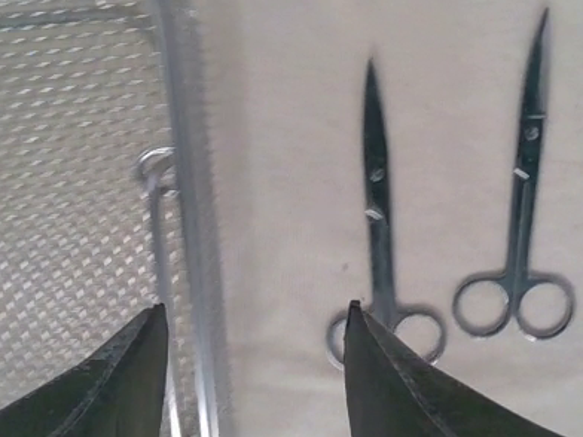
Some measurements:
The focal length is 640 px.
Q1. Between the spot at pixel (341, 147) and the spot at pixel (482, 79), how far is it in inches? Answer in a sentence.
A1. Between the spot at pixel (482, 79) and the spot at pixel (341, 147), the distance is 2.5 inches.

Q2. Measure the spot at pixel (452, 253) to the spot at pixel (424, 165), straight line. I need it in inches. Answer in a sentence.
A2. In the real scene, the spot at pixel (452, 253) and the spot at pixel (424, 165) are separated by 1.6 inches, point to point.

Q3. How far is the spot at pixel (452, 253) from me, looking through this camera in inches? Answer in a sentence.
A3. From the lens, the spot at pixel (452, 253) is about 11.0 inches away.

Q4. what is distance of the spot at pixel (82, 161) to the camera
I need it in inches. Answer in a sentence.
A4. From where the picture was taken, the spot at pixel (82, 161) is about 11.1 inches away.

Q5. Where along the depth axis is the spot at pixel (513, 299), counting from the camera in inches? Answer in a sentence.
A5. The distance between the camera and the spot at pixel (513, 299) comes out to 11.1 inches.

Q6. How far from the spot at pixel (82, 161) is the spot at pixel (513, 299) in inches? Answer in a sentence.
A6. The spot at pixel (82, 161) lies at a distance from the spot at pixel (513, 299) of about 7.8 inches.

